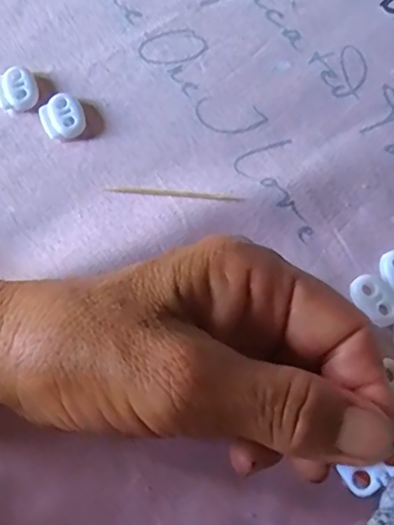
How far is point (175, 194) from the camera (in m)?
0.245
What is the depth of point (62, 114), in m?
0.255
